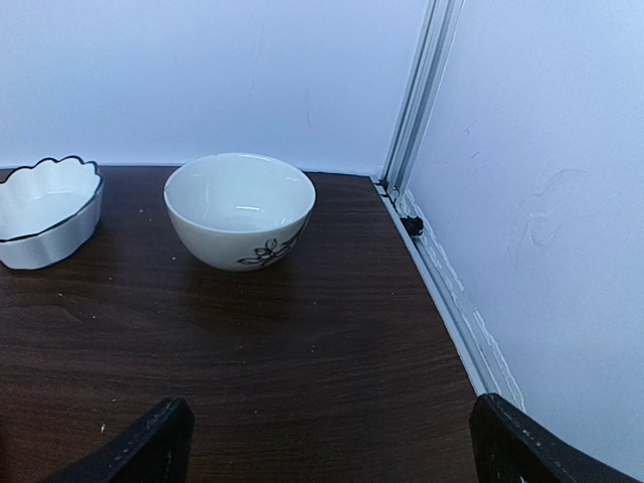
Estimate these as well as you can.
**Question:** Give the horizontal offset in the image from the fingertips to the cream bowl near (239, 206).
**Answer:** left by 3.2 in

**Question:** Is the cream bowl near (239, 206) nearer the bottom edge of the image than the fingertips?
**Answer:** no

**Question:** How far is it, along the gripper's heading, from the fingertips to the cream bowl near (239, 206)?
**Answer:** 8.9 in

